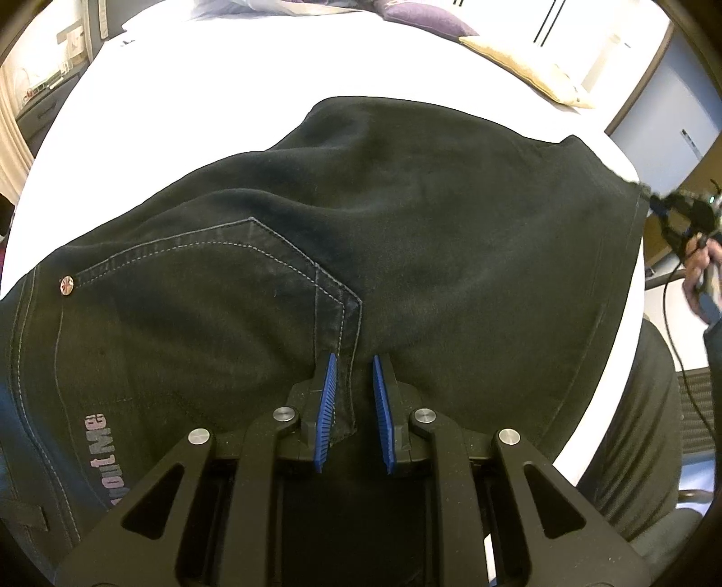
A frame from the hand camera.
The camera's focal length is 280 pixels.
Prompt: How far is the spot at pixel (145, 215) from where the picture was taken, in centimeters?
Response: 13.0 cm

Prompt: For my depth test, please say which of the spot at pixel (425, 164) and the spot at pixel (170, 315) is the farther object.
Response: the spot at pixel (425, 164)

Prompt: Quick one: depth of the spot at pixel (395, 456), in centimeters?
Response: 6.5 cm

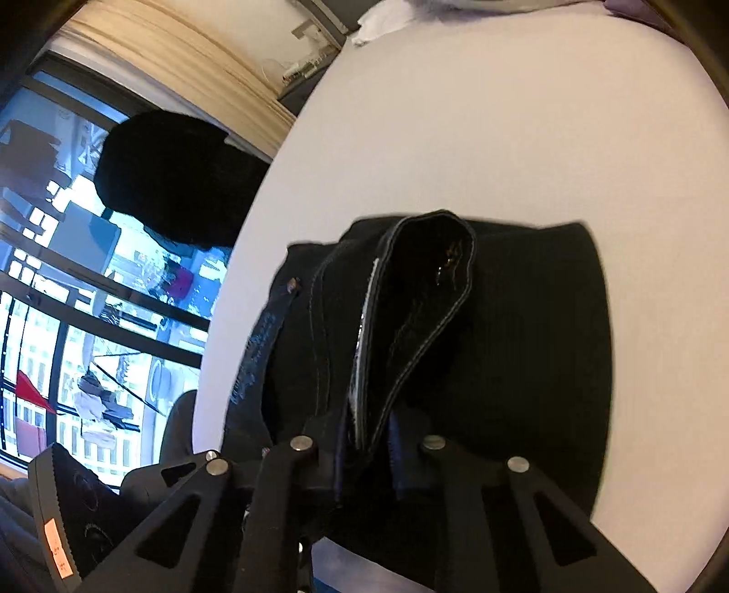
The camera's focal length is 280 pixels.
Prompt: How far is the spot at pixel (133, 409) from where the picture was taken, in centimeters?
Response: 200.6 cm

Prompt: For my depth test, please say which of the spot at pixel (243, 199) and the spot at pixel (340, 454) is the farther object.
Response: the spot at pixel (243, 199)

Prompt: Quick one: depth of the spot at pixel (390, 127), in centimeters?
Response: 32.1 cm

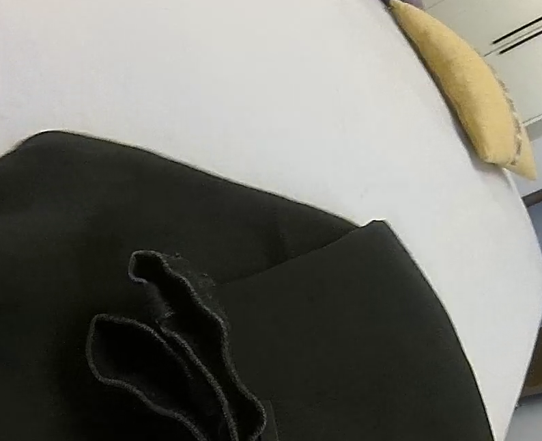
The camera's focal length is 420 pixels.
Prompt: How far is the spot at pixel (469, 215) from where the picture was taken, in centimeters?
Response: 59.1 cm

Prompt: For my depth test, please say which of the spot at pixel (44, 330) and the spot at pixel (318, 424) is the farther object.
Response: the spot at pixel (318, 424)

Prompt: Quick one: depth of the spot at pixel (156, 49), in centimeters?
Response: 27.7 cm

